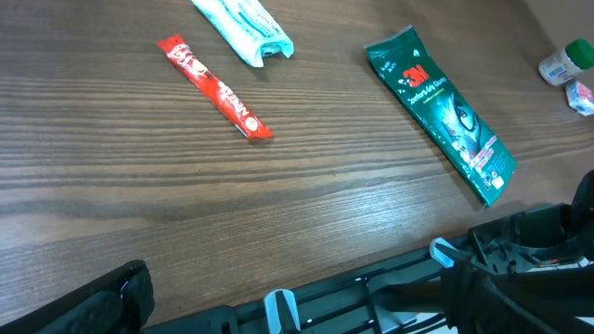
[request] The spot at pixel (535,25) or the spot at pixel (257,228), farther from camera?
[reply] It's the spot at pixel (535,25).
[request] The spot at pixel (456,39) or the spot at pixel (305,242), farther from camera?
[reply] It's the spot at pixel (456,39).
[request] The spot at pixel (388,166) or the spot at pixel (492,114), farther from camera?
[reply] It's the spot at pixel (492,114).
